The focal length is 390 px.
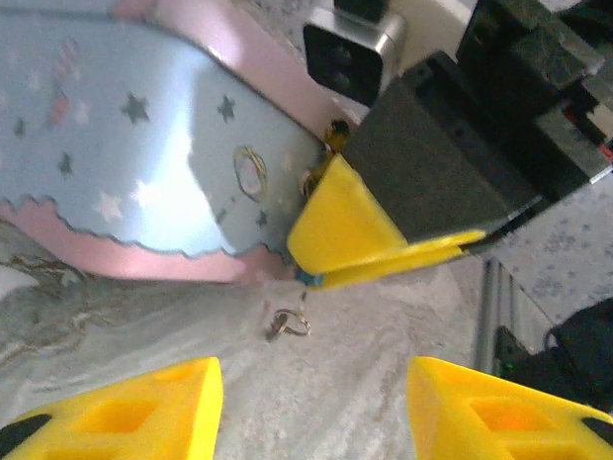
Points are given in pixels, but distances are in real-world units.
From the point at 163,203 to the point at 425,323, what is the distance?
0.36m

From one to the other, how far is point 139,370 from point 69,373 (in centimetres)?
3.2

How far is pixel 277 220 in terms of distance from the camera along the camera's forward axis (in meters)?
0.14

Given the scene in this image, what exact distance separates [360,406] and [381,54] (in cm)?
23.3

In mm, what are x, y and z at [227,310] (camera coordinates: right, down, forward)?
(-51, 52, 253)

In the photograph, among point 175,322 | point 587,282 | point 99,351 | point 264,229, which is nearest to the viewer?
point 264,229

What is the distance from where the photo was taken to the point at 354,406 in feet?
0.90

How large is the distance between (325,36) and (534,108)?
9.3 cm

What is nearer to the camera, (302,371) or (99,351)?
(99,351)

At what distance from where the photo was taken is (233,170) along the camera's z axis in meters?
0.12

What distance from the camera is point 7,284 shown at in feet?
0.59

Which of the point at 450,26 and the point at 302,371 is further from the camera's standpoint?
the point at 302,371

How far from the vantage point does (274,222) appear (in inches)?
5.46

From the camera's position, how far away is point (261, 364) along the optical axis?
9.65 inches

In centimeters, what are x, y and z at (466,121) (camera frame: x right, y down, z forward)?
(5.1, -3.5, 12.3)

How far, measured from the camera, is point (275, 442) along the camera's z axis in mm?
220

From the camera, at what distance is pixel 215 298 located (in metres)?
0.25

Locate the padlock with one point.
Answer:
(306, 279)
